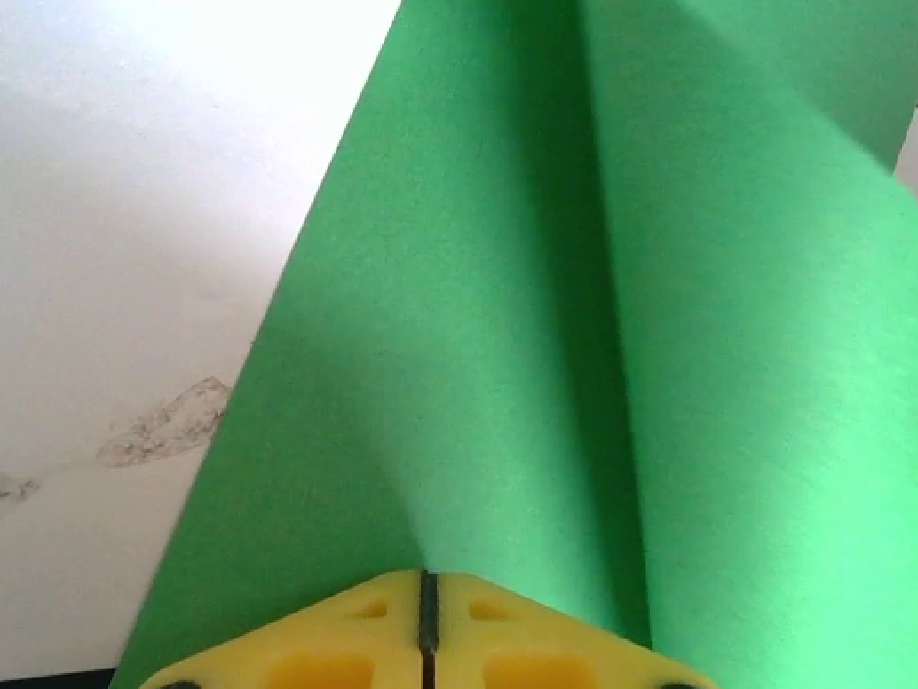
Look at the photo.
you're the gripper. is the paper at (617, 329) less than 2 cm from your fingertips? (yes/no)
No.
